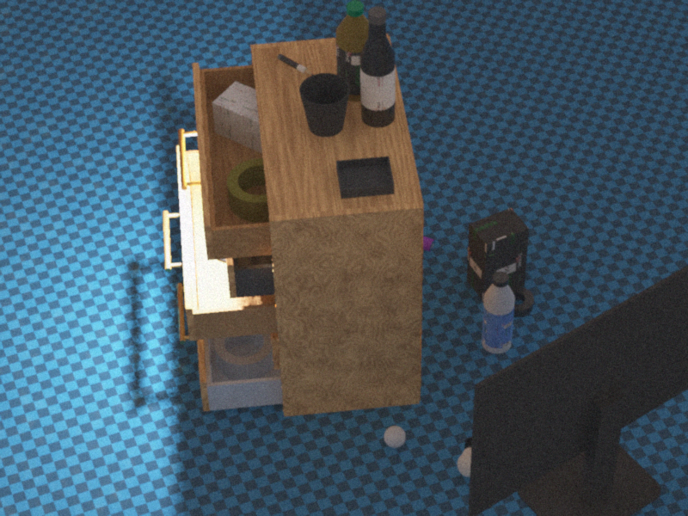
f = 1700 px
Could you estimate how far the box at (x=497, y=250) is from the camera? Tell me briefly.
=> It's 10.8 ft away.
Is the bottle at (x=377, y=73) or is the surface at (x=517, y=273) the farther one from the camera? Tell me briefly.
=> The surface at (x=517, y=273) is further away.
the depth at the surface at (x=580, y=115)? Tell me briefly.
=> Roughly 12.4 ft from the viewpoint.
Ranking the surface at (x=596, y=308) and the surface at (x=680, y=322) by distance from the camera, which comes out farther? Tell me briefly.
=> The surface at (x=596, y=308) sits farther back.
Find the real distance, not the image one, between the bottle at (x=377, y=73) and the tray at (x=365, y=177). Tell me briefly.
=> Roughly 0.6 ft.
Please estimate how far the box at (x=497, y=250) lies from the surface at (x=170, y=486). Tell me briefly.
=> approx 2.6 ft
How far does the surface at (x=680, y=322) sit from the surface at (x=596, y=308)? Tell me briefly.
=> ~1.7 ft
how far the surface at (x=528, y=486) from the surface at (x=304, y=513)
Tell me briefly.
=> Estimated: 1.3 ft.
